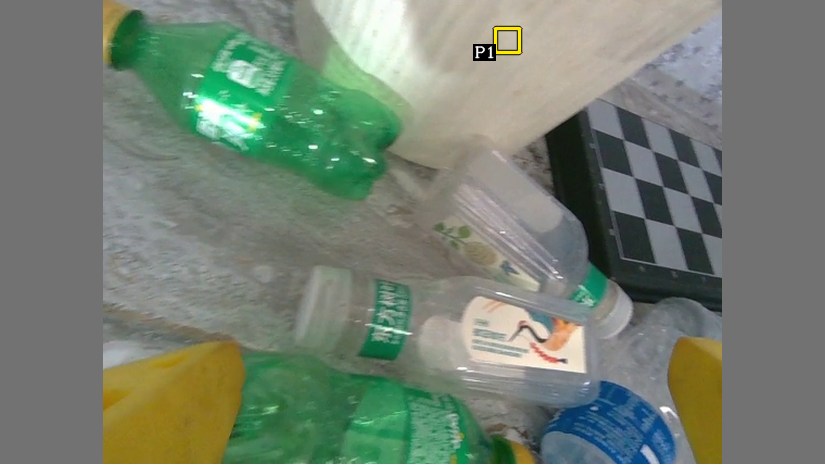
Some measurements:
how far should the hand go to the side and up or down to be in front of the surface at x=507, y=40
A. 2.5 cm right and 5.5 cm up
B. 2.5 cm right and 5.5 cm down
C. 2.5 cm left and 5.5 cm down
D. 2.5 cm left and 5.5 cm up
A.
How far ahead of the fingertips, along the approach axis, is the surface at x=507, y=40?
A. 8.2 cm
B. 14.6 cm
B.
